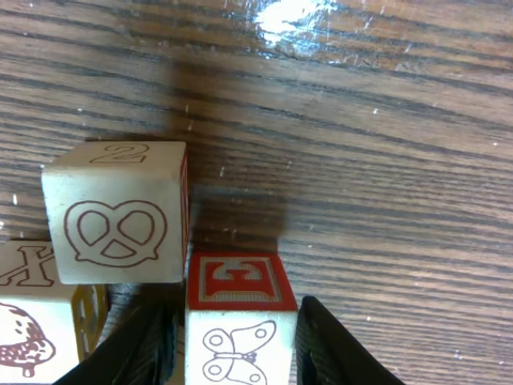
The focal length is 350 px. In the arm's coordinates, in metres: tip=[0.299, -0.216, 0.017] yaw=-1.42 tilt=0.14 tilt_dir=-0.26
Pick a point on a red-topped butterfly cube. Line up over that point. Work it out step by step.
Red-topped butterfly cube: pixel (239, 326)
Spot straight below the gripper: (221, 316)
Error right in the image ~ 0.004 m
Error up in the image ~ 0.002 m
Image right, in the arm's axes = (cos(yaw), sin(yaw)) = (cos(-1.42), sin(-1.42)) = (0.150, -0.989)
Image up, in the arm's axes = (-sin(yaw), cos(yaw)) = (0.989, 0.150)
Move = error right * image right + error up * image up = 0.004 * (0.150, -0.989) + 0.002 * (0.989, 0.150) = (0.003, -0.004) m
Goal = tip + move = (0.299, -0.216) + (0.003, -0.004) = (0.302, -0.220) m
Length of the move = sqrt(0.003**2 + (-0.004)**2) = 0.005 m
Lined up before the move (within 0.02 m)? 0.005 < 0.02, so yes
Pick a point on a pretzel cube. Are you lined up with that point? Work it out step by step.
Pretzel cube: pixel (117, 214)
Spot straight below the gripper: (221, 316)
Error right in the image ~ -0.024 m
Error up in the image ~ 0.033 m
Image right, in the arm's axes = (cos(yaw), sin(yaw)) = (cos(-1.42), sin(-1.42)) = (0.150, -0.989)
Image up, in the arm's axes = (-sin(yaw), cos(yaw)) = (0.989, 0.150)
Move = error right * image right + error up * image up = -0.024 * (0.150, -0.989) + 0.033 * (0.989, 0.150) = (0.029, 0.029) m
Goal = tip + move = (0.299, -0.216) + (0.029, 0.029) = (0.328, -0.187) m
Length of the move = sqrt(0.029**2 + 0.029**2) = 0.041 m
Lined up (within 0.02 m)? 0.041 >= 0.02, so no
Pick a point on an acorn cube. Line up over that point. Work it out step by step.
Acorn cube: pixel (15, 320)
Spot straight below the gripper: (221, 316)
Error right in the image ~ -0.053 m
Error up in the image ~ 0.005 m
Image right, in the arm's axes = (cos(yaw), sin(yaw)) = (cos(-1.42), sin(-1.42)) = (0.150, -0.989)
Image up, in the arm's axes = (-sin(yaw), cos(yaw)) = (0.989, 0.150)
Move = error right * image right + error up * image up = -0.053 * (0.150, -0.989) + 0.005 * (0.989, 0.150) = (-0.003, 0.053) m
Goal = tip + move = (0.299, -0.216) + (-0.003, 0.053) = (0.296, -0.163) m
Length of the move = sqrt((-0.003)**2 + 0.053**2) = 0.053 m
Lined up before the move (within 0.02 m)? 0.053 >= 0.02, so no
